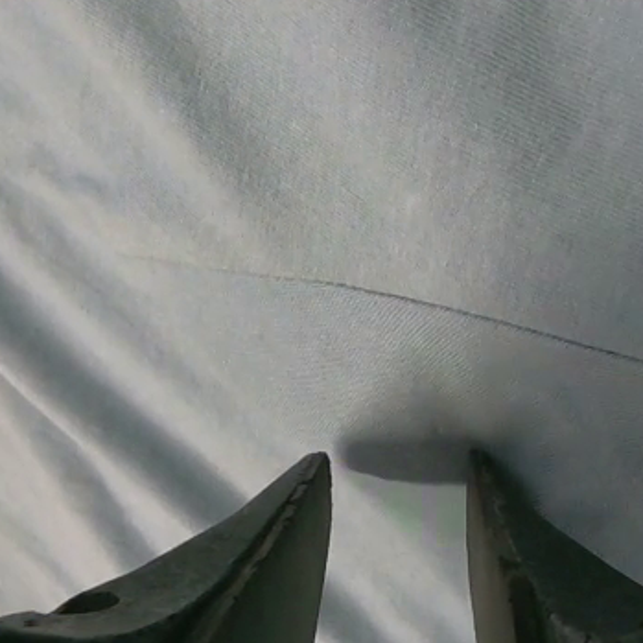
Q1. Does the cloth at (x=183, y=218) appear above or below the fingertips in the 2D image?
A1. Above.

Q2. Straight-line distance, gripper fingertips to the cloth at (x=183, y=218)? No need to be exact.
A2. About 71 millimeters.

